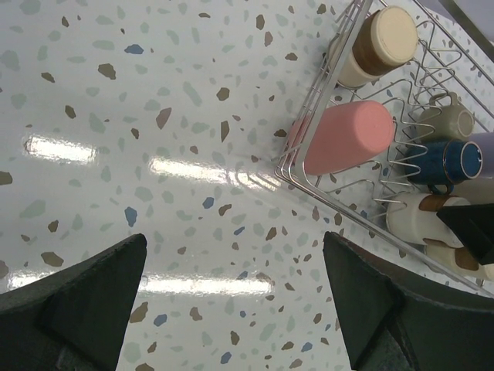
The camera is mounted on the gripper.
the dark blue cup distance along gripper axis (cm):
20.9
the dark blue cup lateral side:
right
side offset the pink tumbler at pixel (356,131) (cm):
right: 10.8
estimated depth of the pink tumbler at pixel (356,131) (cm):
28.5
